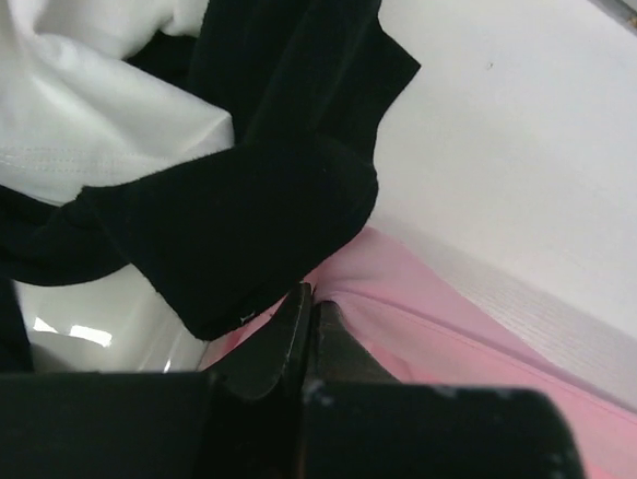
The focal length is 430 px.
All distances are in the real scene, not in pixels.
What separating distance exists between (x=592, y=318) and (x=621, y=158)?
8.6 cm

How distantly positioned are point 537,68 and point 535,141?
0.117 feet

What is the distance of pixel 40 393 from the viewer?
3.3 cm

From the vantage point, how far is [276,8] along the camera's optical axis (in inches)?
5.10

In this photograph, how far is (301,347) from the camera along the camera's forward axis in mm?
92

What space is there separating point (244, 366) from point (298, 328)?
0.079 ft

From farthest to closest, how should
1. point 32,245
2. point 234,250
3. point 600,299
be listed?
point 600,299 > point 32,245 > point 234,250

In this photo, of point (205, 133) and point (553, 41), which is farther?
point (553, 41)

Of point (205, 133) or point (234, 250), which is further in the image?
point (205, 133)

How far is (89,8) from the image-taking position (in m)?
0.130

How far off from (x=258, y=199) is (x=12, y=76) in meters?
0.079

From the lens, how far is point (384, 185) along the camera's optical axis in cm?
20.1

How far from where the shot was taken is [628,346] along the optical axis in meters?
0.229

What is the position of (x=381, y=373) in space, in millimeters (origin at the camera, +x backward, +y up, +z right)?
(-77, -24, 12)

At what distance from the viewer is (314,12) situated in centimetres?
12.7

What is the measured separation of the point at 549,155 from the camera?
21.3 centimetres

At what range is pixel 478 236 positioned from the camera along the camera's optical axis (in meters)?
0.210

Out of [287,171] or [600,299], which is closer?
[287,171]

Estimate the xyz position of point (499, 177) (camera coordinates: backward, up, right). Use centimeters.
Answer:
(-21.0, 3.0, 9.0)

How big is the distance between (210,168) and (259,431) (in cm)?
7.0

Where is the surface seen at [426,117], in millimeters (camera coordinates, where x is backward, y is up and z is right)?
(-202, 57, 51)

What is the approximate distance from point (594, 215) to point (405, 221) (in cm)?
10.5

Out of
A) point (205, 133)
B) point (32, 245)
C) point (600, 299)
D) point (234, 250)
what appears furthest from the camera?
point (600, 299)
